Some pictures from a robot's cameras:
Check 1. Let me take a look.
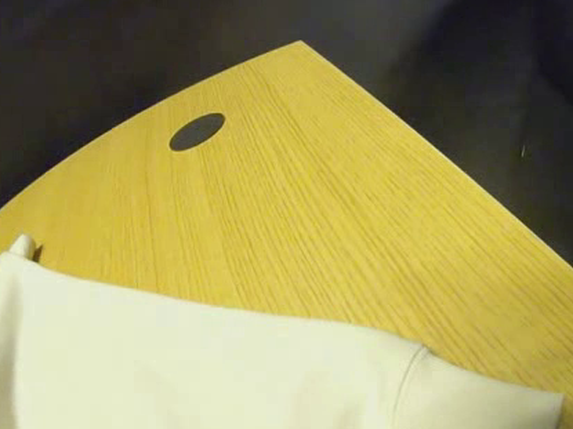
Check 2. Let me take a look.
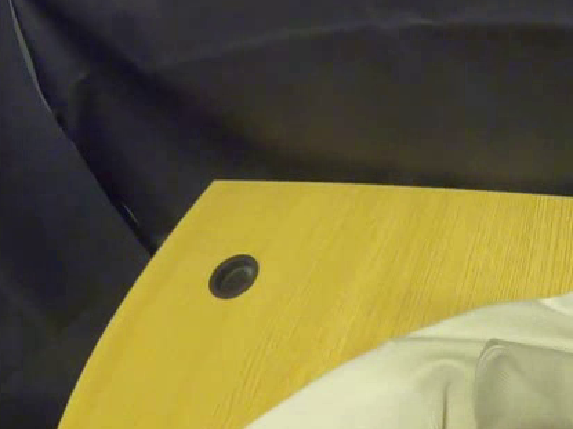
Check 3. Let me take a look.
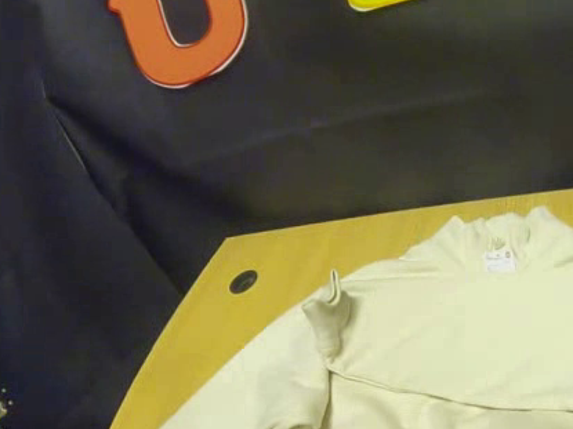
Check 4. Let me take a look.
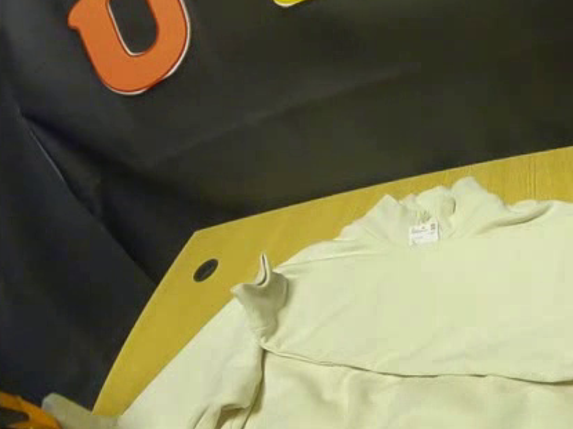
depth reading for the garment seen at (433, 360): 14.1 in
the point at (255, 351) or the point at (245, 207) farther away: the point at (245, 207)
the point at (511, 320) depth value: 13.8 in
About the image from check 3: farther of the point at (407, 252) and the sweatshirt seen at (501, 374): the point at (407, 252)
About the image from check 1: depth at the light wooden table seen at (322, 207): 10.6 in
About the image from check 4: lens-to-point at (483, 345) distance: 13.4 in
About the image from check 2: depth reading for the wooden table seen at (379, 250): 15.6 in
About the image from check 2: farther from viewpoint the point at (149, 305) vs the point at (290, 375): the point at (149, 305)
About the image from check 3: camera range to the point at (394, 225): 27.3 in
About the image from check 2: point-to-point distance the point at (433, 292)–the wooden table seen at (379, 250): 3.1 in
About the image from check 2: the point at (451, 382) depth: 9.8 in
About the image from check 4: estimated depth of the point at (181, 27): 26.6 in
